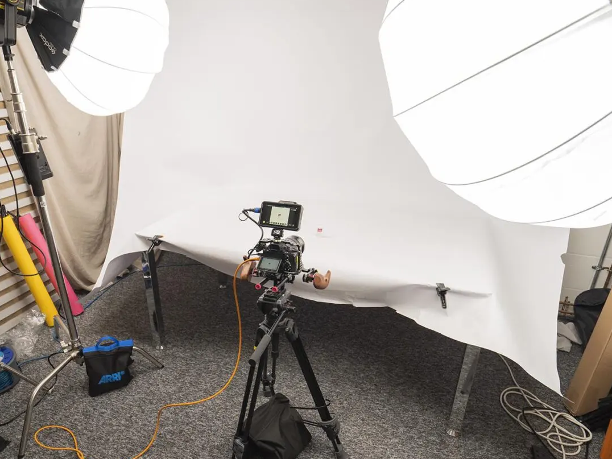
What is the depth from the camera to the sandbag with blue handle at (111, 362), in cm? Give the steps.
Edges: (106, 336), (106, 392)
Actual span across the line of sight ≈ 26.2 cm
Span in pixels = 392 - 336 = 56 px
Focal length ≈ 400 px
Depth = focal length × actual span / span in pixels = 400 × 26.2 / 56 = 187.1 cm
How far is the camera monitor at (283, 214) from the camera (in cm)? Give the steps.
Edges: (259, 216), (301, 216)
Actual span across the line of sight ≈ 14.0 cm
Span in pixels = 301 - 259 = 42 px
Depth = focal length × actual span / span in pixels = 400 × 14.0 / 42 = 133.3 cm
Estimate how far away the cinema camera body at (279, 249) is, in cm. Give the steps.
Edges: (239, 272), (331, 272)
Actual span across the line of sight ≈ 30.2 cm
Span in pixels = 331 - 239 = 92 px
Depth = focal length × actual span / span in pixels = 400 × 30.2 / 92 = 131.3 cm
